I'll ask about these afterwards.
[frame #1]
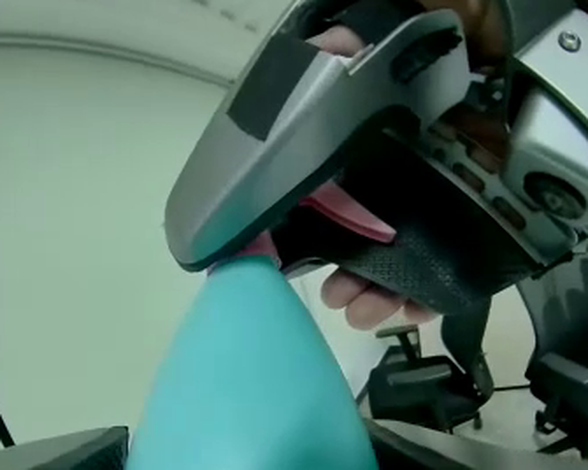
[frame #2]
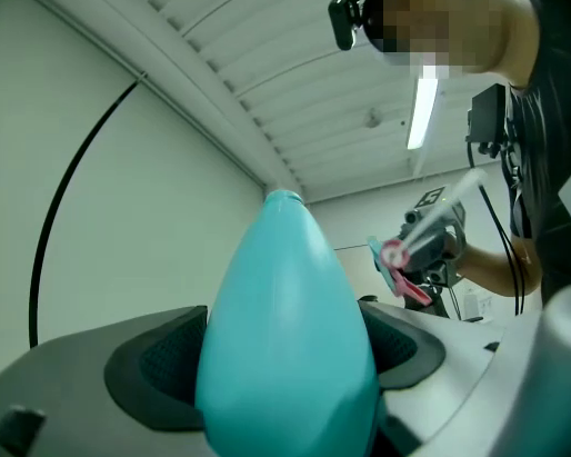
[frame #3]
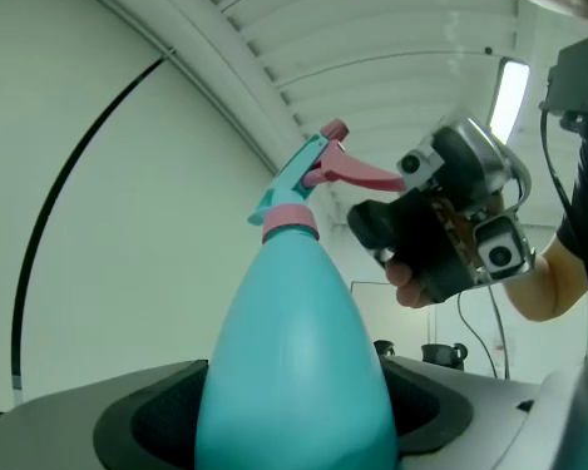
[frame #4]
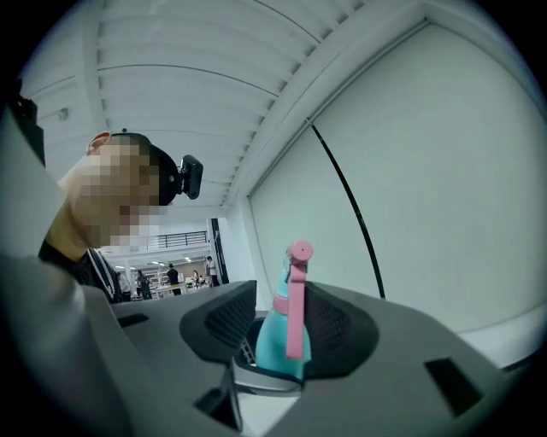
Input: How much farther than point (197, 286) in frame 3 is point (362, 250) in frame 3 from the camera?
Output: 1630 mm
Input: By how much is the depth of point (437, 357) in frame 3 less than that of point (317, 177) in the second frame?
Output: 1647 mm
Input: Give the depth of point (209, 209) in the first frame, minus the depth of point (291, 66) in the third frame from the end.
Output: -999 mm
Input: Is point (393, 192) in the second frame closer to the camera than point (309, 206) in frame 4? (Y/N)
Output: N
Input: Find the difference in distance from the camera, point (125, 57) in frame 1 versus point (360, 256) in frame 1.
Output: 1068 mm
